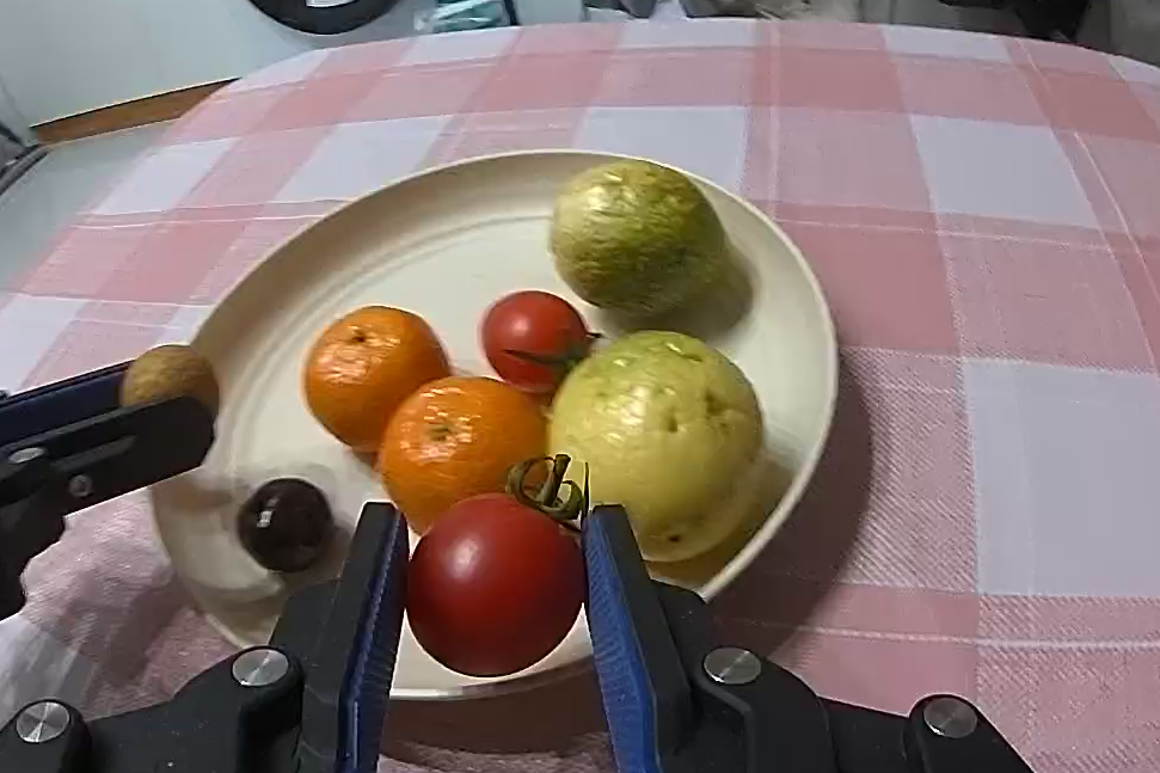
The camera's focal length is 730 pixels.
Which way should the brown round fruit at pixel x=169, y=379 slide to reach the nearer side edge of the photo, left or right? Left
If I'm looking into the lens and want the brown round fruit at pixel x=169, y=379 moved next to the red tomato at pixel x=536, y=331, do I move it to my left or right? Left
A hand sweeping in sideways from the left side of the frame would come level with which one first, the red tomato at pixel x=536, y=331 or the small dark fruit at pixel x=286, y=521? The small dark fruit
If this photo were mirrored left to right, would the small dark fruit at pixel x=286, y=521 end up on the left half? No
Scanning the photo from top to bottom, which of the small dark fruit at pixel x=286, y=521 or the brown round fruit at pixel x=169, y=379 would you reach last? The small dark fruit
